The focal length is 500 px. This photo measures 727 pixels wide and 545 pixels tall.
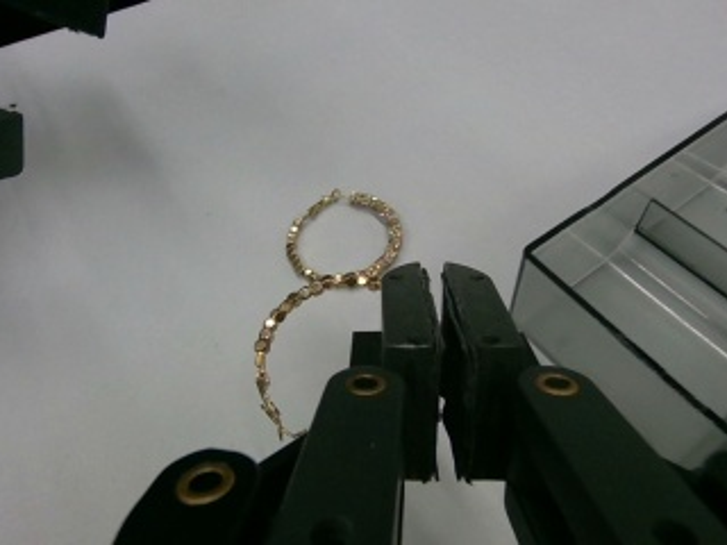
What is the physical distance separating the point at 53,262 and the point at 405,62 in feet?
0.608

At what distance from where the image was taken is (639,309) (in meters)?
0.158

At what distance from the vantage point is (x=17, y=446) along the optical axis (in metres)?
0.154

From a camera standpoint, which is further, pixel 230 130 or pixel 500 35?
pixel 500 35

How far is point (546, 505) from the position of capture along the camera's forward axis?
6.2cm

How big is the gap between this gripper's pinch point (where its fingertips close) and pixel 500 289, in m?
0.065

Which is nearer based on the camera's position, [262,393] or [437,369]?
[437,369]

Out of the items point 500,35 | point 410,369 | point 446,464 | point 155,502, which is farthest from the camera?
point 500,35

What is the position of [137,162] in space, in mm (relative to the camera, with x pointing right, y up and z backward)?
(-101, 49, -227)

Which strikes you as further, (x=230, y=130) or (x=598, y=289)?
(x=230, y=130)

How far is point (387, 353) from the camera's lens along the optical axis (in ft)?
0.243

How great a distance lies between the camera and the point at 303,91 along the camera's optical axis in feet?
0.811

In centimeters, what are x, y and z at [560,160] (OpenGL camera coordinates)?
(8.3, 4.7, -20.3)

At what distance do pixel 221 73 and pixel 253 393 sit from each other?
0.183 metres

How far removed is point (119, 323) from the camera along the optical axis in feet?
0.578

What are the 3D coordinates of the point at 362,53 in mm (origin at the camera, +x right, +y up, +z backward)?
(0, 117, -263)

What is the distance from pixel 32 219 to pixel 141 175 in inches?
1.81

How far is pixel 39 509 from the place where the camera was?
0.467 feet

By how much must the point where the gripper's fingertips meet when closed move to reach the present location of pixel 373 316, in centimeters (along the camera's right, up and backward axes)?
(-1.1, -0.9, -5.6)

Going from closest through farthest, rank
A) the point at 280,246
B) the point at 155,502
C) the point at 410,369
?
1. the point at 155,502
2. the point at 410,369
3. the point at 280,246

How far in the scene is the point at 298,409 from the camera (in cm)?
15.2

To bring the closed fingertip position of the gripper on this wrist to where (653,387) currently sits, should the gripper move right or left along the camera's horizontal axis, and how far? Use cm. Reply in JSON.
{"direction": "right", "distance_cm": 5.0}

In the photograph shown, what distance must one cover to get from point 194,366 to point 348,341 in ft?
0.167

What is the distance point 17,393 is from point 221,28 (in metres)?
0.223

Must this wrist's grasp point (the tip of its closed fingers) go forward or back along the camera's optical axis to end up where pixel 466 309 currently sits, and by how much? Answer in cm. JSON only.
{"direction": "back", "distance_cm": 3.1}

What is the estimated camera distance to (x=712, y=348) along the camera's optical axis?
14.8 cm

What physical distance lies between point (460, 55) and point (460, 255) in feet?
0.430
